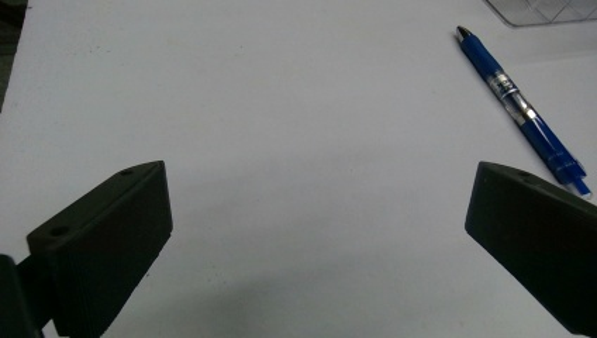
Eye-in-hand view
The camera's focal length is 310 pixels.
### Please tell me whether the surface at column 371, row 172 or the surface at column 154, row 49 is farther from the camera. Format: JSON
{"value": "surface at column 154, row 49"}

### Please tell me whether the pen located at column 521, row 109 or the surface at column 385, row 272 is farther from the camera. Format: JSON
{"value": "pen located at column 521, row 109"}

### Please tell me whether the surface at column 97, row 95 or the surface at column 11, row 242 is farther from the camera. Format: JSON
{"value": "surface at column 97, row 95"}

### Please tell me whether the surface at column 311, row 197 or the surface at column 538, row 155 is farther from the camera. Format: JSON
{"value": "surface at column 538, row 155"}

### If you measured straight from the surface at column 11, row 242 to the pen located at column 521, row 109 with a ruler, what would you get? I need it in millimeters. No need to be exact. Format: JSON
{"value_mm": 281}

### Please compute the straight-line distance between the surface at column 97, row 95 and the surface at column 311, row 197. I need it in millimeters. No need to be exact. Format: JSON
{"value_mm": 134}

